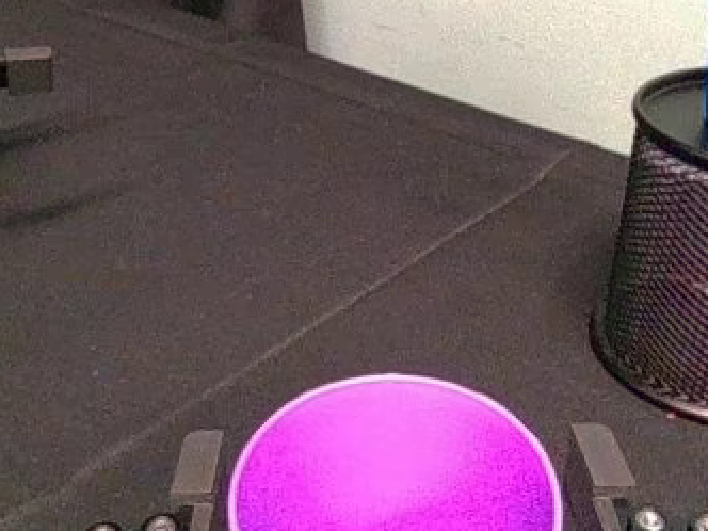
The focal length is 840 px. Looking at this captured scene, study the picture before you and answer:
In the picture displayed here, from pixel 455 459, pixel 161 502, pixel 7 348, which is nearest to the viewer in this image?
pixel 455 459

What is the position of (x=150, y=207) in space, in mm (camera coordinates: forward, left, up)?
(420, 102, 29)

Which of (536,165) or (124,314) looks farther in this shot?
(536,165)

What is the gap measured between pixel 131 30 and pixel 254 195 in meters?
0.31

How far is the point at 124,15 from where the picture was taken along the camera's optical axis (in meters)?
0.70

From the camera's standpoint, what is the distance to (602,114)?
78.2cm

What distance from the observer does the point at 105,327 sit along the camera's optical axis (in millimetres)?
338

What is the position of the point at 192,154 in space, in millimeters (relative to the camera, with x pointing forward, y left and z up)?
(473, 92, 63)

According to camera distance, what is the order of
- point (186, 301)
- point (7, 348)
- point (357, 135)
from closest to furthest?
point (7, 348), point (186, 301), point (357, 135)

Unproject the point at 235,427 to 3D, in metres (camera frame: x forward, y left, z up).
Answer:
(0.291, 0.040, -0.055)

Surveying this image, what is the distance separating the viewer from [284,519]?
16.8cm

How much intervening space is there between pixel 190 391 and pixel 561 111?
0.60 metres

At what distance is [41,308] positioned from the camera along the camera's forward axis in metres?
0.35

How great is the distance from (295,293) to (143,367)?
0.238 ft

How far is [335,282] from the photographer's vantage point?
1.196 feet

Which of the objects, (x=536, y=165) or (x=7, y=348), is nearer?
(x=7, y=348)

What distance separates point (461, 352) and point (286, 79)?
0.30 metres

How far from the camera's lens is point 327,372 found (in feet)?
1.04

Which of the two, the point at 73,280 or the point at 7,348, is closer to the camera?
the point at 7,348

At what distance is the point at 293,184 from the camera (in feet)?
1.45

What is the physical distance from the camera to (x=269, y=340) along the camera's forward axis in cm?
33.2

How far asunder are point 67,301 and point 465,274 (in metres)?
0.17

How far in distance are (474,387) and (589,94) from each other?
0.55 metres
